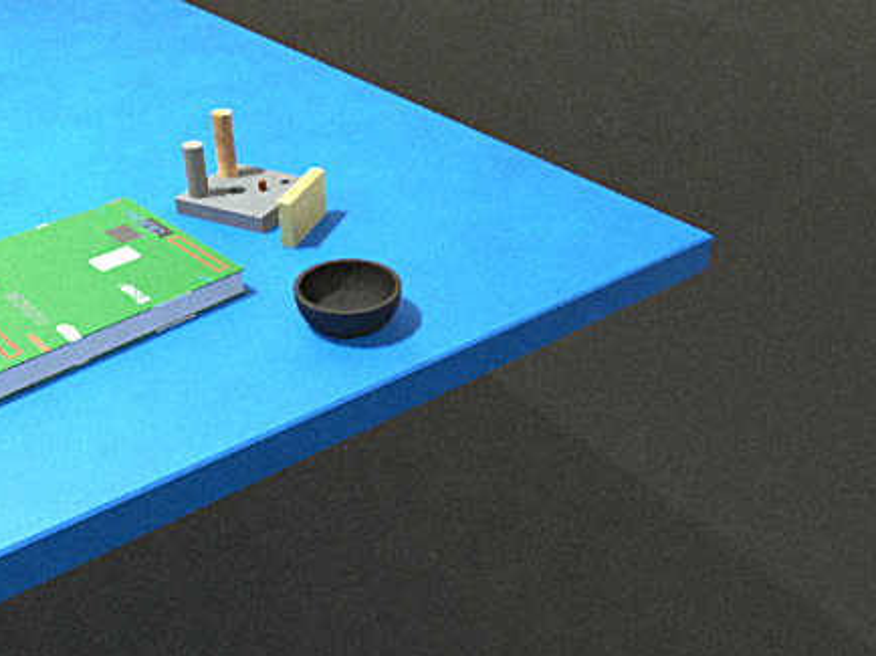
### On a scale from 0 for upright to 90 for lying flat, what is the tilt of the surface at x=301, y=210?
approximately 0°

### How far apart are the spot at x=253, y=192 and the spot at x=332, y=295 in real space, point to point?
approximately 5.9 in

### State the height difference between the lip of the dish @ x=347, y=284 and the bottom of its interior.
approximately 0.7 in

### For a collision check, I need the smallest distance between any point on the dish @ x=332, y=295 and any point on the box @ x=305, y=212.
approximately 2.5 in

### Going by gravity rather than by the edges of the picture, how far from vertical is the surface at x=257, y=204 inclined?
approximately 89°

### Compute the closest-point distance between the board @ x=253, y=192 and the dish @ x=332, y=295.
approximately 3.8 in

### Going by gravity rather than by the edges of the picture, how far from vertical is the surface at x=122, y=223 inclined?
approximately 90°

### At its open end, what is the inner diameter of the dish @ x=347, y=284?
approximately 2.3 in

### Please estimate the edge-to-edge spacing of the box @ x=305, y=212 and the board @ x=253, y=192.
approximately 0.6 in

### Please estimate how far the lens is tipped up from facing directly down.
approximately 57°

